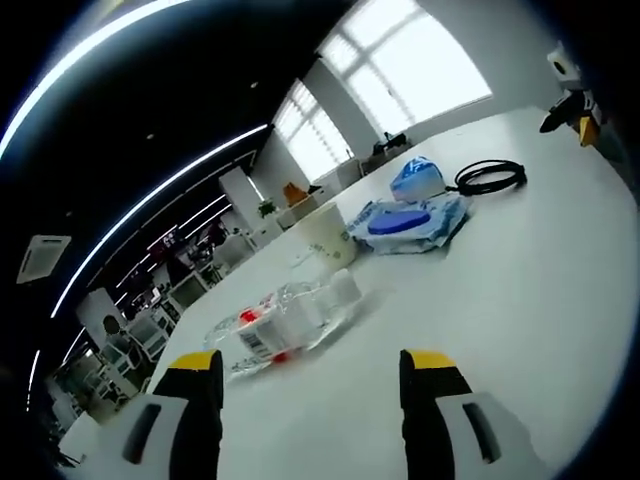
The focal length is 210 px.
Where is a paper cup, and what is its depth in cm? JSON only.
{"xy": [323, 229], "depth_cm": 27.8}
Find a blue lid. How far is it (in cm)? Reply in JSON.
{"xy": [390, 222], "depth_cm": 29.7}
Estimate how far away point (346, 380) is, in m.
0.136
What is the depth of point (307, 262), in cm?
42.7
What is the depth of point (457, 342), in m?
0.107
